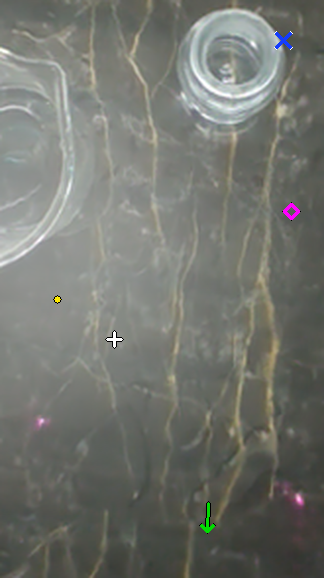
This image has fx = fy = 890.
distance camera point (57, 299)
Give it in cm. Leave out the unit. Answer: 44
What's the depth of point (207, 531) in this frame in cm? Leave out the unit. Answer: 45
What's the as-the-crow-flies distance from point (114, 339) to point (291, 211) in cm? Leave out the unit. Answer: 11
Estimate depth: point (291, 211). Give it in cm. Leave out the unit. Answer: 43
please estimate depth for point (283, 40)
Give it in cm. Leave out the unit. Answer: 41
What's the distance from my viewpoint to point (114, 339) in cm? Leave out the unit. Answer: 44
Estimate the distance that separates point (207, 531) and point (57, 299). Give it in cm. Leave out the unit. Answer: 13
